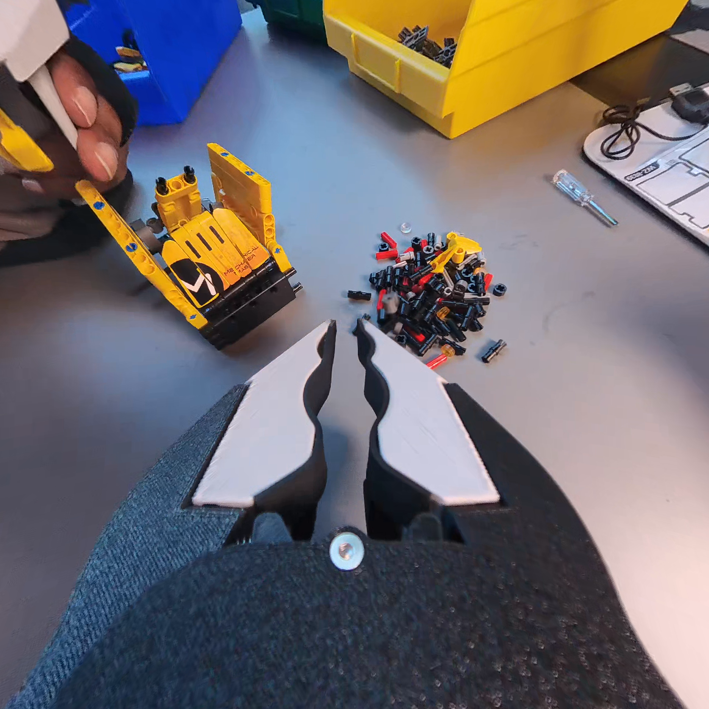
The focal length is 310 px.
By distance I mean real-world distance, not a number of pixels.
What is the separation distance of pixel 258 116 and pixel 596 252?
361 mm

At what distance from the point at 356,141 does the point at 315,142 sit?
4.3cm

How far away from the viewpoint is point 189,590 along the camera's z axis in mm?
47

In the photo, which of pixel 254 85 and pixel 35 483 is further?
pixel 254 85

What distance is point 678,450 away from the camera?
148 mm

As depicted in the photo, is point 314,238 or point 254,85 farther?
point 254,85

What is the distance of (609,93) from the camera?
274 millimetres

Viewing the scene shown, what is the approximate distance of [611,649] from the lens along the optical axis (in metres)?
0.045

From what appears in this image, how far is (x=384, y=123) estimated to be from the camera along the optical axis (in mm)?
300

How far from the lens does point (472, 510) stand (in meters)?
0.063

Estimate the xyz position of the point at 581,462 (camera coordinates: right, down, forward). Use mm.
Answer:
(111, 53, 151)

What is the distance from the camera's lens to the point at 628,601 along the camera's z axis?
0.126 metres

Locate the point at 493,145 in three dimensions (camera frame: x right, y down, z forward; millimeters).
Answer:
(121, -181, 265)

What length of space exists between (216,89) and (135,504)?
19.72 inches

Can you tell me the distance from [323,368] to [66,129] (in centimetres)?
14.9

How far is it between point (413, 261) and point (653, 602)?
205 mm

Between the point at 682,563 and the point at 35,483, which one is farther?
the point at 35,483

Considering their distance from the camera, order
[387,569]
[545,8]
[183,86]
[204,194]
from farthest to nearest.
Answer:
[183,86], [204,194], [545,8], [387,569]

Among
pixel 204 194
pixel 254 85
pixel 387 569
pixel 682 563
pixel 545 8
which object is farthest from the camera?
pixel 254 85

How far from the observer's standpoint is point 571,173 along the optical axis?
0.238m

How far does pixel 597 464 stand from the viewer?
15.0 cm

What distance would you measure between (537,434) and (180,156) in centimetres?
41.1

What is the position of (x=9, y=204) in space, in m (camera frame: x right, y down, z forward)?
(-0.259, -0.113, 0.225)
